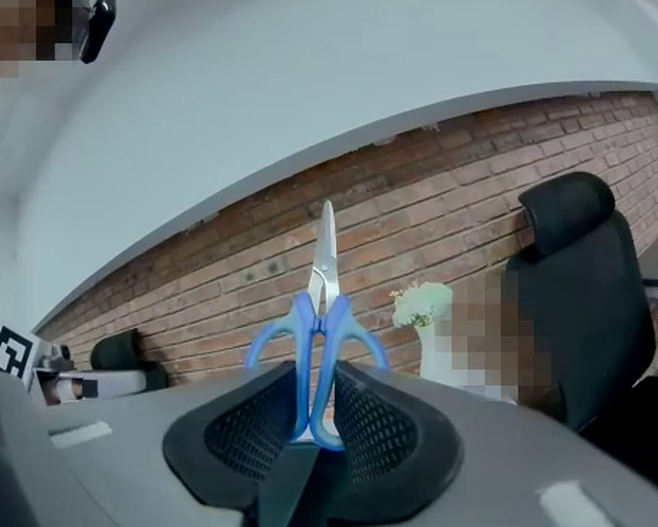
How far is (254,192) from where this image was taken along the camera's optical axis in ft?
2.123

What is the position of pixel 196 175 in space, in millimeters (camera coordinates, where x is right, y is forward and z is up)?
(-371, 527, 249)

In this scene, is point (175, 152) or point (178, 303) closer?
point (175, 152)

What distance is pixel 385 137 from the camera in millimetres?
540

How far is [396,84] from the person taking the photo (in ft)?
1.471

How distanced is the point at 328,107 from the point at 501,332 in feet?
2.513

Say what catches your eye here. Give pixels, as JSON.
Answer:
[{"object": "scissors", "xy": [321, 321]}]

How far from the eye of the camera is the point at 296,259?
623 millimetres

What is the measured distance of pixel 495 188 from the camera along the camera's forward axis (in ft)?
1.759

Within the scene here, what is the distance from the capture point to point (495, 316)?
53.0 centimetres

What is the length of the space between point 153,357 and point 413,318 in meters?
0.990

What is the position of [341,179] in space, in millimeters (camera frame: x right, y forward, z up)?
(37, 606, 242)

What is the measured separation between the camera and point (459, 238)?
0.553 metres

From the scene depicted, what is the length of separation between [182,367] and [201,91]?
100.0 centimetres

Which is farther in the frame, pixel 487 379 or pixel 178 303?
pixel 178 303

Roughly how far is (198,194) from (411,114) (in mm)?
598

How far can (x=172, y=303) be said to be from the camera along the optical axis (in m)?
0.697
